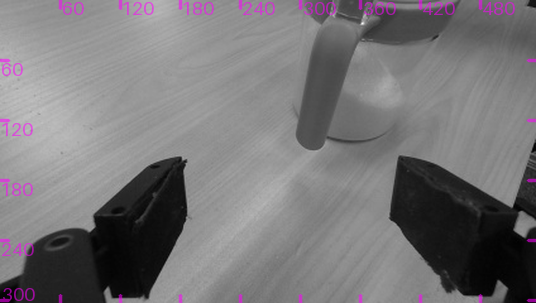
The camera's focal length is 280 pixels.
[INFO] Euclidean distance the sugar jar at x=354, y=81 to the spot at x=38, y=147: 21 cm
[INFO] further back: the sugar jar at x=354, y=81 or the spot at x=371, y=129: the spot at x=371, y=129
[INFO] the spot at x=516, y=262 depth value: 6 cm
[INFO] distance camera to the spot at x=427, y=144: 20 cm
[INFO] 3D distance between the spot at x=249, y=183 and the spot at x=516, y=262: 13 cm
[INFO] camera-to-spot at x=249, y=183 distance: 17 cm
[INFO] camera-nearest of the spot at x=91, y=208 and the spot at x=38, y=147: the spot at x=91, y=208
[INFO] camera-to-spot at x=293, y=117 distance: 21 cm
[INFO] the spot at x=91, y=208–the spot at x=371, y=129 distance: 18 cm
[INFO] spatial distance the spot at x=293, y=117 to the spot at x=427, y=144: 10 cm
